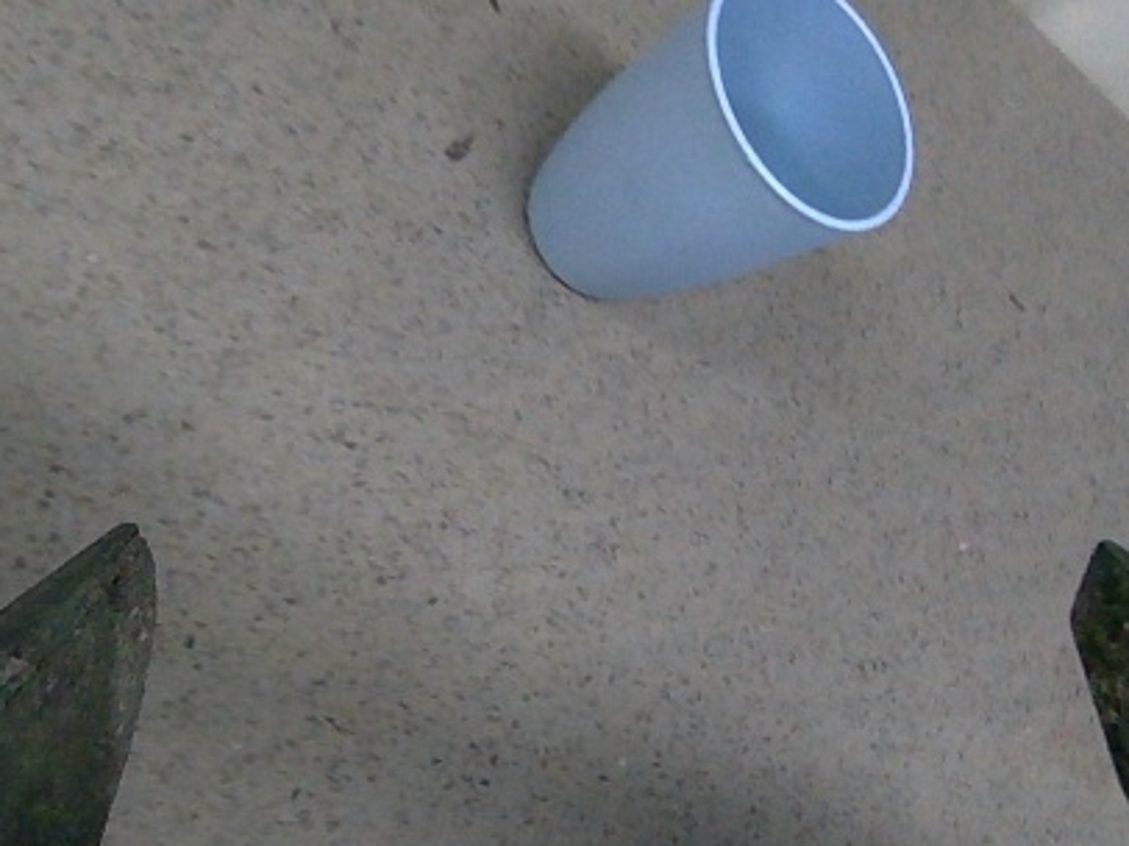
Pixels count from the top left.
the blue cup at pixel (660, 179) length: 4.5 inches
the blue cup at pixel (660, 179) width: 2.7 inches
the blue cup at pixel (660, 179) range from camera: 11.7 inches
